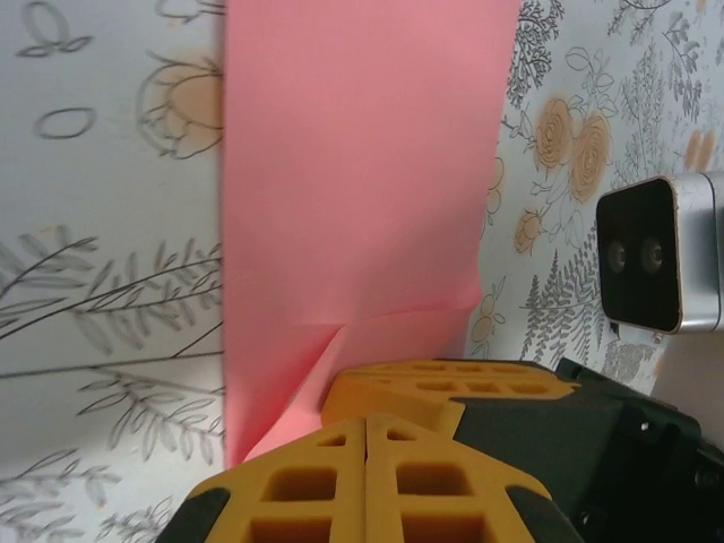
Work out how far the spot at pixel 415,43 is from the camera's viewpoint.
0.116 m.
How far does the spot at pixel 463,384 lie from the point of view of this shot?
0.118 m.
Which is closer to where the photo was taken from, the paper at 362,170 or the spot at pixel 137,63?
The spot at pixel 137,63.
Work out how far the spot at pixel 621,208 is from the camera's viewpoint.
0.136 m.
Give the depth of the spot at pixel 460,231 relative to the camera.
0.150 m.
